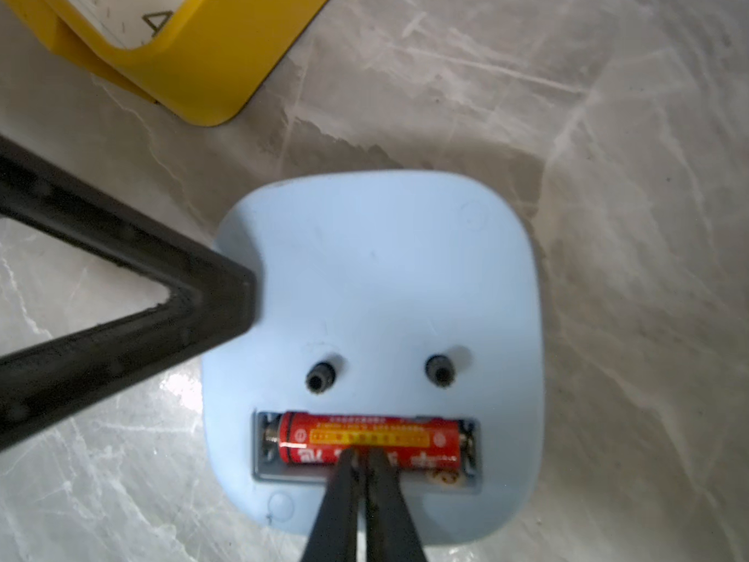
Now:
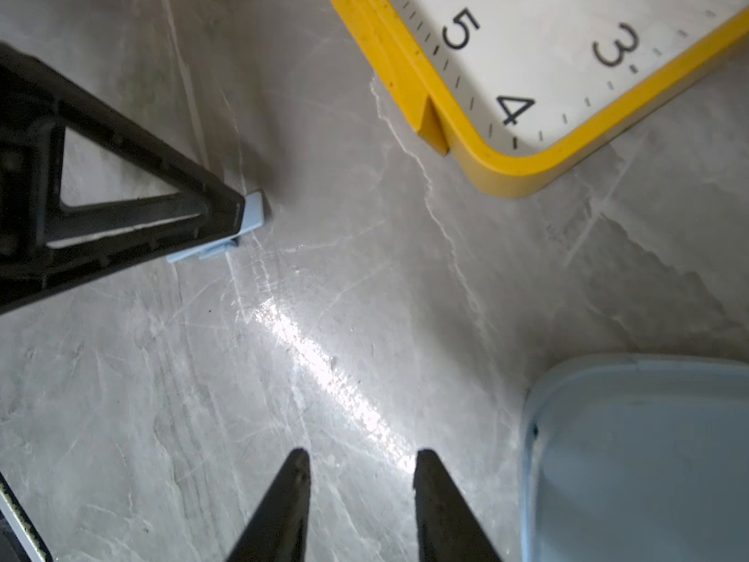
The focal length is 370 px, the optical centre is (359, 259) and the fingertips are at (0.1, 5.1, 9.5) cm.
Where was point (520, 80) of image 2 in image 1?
out of view
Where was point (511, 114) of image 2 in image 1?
[156, 28]
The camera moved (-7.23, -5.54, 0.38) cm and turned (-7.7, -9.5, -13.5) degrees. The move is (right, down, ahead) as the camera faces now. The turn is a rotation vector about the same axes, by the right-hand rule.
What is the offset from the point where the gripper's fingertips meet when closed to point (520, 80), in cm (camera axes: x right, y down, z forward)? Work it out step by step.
In image 1: out of view, so can't triangulate
Estimated depth ~ 11.1 cm
Right of the camera ~ 4.9 cm
Down from the camera ~ -5.0 cm
From the fingertips = (right, down, depth) - fingertips = (4.9, -5.0, 11.1) - (0.1, 5.1, 9.5) = (4.8, -10.1, 1.6) cm
Is that point where the fingertips would close? no
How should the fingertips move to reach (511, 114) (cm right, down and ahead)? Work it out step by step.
In image 1: (156, 28)
Lens distortion: small
Corrected for the turn = (156, 28) rotated by (7.7, 9.5, 13.5) degrees = (279, -66)
Shift in x = 279 - 511 = -232 px
Pixels from centre = 279 - 359 = -80 px
Depth = (focal length * move right - pixels from centre * move ahead) / shift = (370 * (-7.23) - (-80) * 0.38) / (-232) = (-2675.1 - (-30.4)) / (-232) = -2644.7 / (-232) = 11.4 cm
Right of the camera ~ 4.7 cm
Down from the camera ~ -4.2 cm
From the fingertips = (right, down, depth) - fingertips = (4.7, -4.2, 11.4) - (0.1, 5.1, 9.5) = (4.6, -9.3, 1.9) cm
Is that point where the fingertips would close? no
